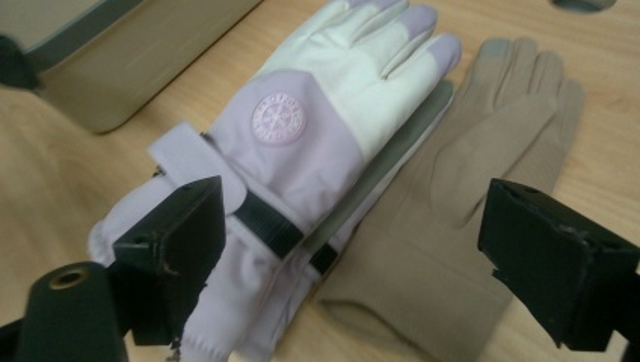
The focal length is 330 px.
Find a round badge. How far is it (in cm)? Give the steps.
Position in the image: (278, 121)
Opposite edges: (252, 119), (305, 119)
Size in the image = 305 − 252 = 53 px
Actual size ≈ 2.8 cm
Depth = focal length × actual size ÷ size in the image = 330 × 2.8 ÷ 53 = 17.4 cm
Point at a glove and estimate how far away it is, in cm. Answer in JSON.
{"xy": [409, 290], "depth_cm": 17.4}
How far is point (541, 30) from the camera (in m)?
0.265
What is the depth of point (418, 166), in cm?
21.5
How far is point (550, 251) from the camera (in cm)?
7.0
